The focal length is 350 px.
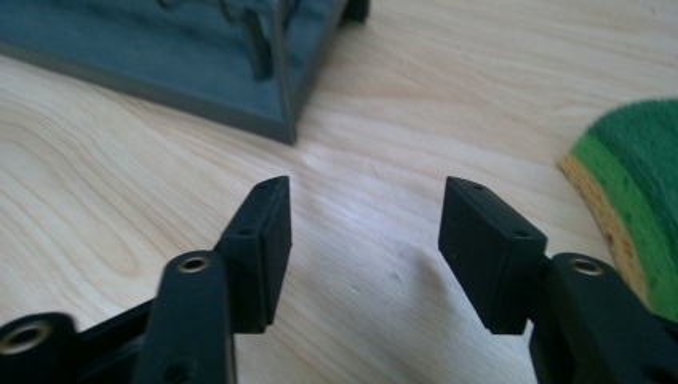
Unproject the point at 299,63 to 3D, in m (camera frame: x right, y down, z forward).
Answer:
(-0.016, -0.052, 0.141)

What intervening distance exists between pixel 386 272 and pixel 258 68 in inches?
3.65

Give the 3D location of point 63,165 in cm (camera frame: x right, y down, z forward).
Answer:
(-11.3, -1.1, 14.2)

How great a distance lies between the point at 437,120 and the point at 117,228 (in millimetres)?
133

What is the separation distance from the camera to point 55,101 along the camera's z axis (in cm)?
16.3

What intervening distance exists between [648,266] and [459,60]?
115 millimetres

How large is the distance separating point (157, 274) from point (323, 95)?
100 mm

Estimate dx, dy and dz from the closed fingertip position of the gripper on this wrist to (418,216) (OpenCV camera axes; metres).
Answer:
(0.020, 0.003, 0.013)

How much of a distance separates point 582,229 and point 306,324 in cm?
10.1

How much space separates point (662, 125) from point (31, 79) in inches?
10.42

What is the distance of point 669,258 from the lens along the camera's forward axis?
0.094 metres

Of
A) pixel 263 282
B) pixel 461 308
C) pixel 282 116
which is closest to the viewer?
pixel 263 282

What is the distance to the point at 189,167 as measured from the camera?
0.140 metres

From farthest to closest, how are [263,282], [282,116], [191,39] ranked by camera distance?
[191,39] > [282,116] > [263,282]

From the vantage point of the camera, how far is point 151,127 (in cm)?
15.2

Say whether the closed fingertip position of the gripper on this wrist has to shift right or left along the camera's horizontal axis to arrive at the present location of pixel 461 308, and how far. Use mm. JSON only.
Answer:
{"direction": "right", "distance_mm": 30}

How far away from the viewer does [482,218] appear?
0.078 m

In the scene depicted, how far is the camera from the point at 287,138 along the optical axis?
0.463ft

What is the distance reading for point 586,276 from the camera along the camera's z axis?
0.205ft

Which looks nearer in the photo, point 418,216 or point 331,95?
point 418,216

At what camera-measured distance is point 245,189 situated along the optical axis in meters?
0.133

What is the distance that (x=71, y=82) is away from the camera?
17.0cm

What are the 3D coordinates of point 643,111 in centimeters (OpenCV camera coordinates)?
(9.8, -2.6, 11.0)

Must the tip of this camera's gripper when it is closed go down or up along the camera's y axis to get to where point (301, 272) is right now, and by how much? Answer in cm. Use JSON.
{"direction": "down", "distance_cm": 2.0}

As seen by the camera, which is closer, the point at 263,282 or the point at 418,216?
the point at 263,282

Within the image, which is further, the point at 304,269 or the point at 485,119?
the point at 485,119

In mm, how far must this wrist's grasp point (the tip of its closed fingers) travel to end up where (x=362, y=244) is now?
14
